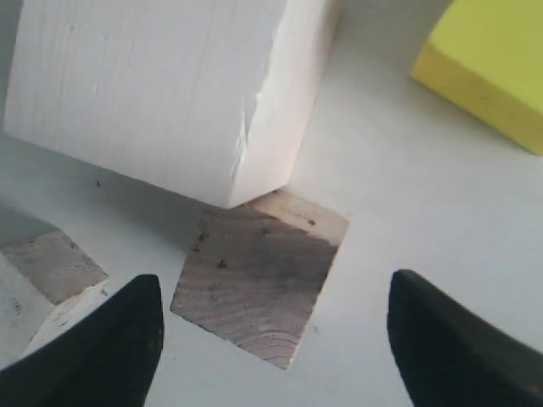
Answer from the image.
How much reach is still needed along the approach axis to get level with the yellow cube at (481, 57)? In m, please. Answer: about 0.017 meters
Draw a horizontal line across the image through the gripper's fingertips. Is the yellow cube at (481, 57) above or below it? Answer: above
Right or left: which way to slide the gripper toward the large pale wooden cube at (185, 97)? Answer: left
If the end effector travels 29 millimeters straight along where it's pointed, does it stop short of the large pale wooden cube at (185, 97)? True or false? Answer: false
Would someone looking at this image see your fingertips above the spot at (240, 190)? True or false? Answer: false
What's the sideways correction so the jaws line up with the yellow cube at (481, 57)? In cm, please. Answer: right: 5.6 centimeters
